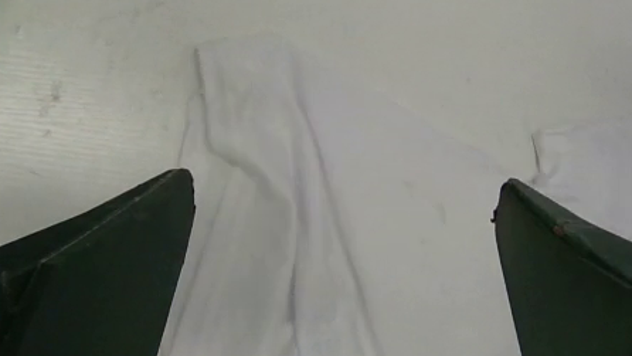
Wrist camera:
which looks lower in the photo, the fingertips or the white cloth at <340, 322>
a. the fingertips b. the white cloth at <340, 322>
b. the white cloth at <340, 322>
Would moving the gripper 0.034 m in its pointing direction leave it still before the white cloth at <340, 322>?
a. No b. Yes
b. Yes
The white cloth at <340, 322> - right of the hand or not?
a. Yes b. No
b. No
